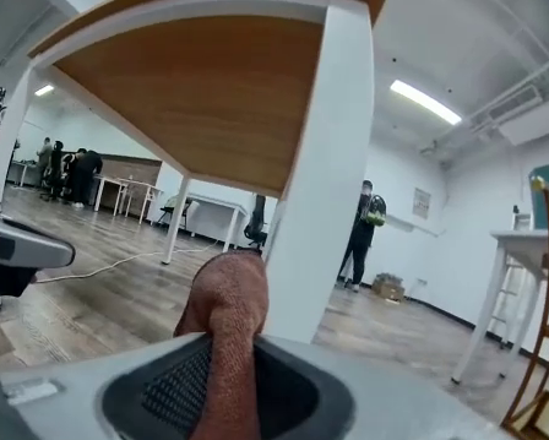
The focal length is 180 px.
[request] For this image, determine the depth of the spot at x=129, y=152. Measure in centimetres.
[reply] 329.9 cm.
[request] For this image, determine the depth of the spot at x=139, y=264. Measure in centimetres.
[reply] 96.4 cm.
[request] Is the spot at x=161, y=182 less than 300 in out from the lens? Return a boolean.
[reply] True
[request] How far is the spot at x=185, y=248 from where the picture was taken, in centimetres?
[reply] 201.8 cm.
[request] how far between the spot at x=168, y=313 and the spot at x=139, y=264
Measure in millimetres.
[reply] 601 mm.
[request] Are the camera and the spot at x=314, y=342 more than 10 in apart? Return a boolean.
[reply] True
